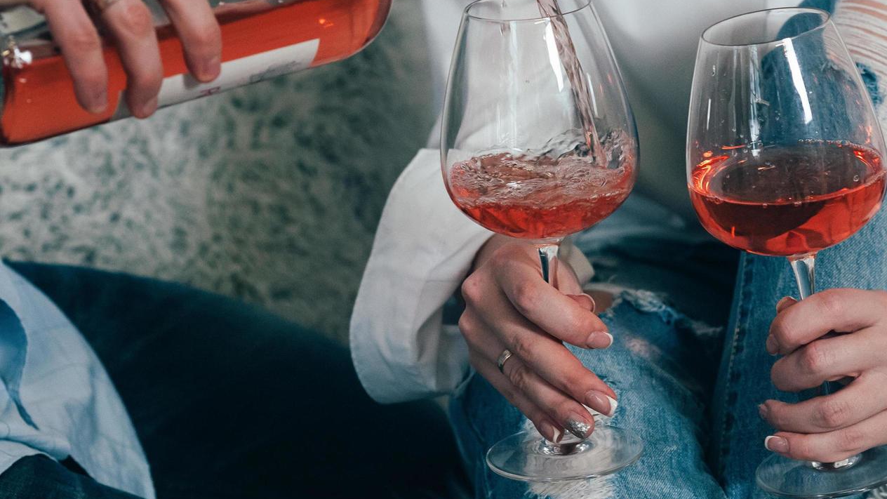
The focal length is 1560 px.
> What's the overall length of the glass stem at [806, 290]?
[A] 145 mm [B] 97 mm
[B] 97 mm
